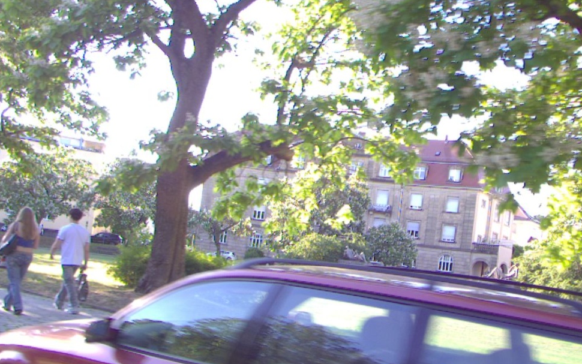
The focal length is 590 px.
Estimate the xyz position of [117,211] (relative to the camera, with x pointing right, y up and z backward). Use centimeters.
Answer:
(-1951, -352, -7159)

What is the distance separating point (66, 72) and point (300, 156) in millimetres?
5975

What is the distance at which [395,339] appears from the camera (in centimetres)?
345

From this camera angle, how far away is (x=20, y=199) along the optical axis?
7243 cm

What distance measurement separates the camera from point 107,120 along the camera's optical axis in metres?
17.8

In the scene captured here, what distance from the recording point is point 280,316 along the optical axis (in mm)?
2691

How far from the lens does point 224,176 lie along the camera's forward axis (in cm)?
1422

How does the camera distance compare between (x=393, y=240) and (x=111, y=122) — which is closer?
(x=111, y=122)

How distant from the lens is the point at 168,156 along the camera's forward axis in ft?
35.3

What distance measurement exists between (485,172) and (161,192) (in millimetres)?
7604

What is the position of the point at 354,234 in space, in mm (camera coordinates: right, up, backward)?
(7703, -6035, -71629)

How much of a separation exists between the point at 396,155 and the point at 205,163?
4745 mm

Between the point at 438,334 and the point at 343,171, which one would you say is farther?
the point at 343,171

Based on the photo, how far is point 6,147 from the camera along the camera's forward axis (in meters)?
18.9

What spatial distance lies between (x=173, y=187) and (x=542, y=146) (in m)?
7.90

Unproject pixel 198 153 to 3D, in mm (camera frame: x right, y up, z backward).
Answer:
(-1716, 492, -11880)

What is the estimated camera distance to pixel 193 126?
39.7 ft

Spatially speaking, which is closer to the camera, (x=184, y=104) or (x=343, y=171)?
(x=184, y=104)

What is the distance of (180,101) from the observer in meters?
12.3

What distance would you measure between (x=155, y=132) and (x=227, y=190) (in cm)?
252

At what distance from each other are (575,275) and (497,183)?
42449mm

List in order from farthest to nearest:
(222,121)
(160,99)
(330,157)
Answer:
(330,157), (160,99), (222,121)

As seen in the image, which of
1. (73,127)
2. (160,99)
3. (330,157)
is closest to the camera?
(160,99)
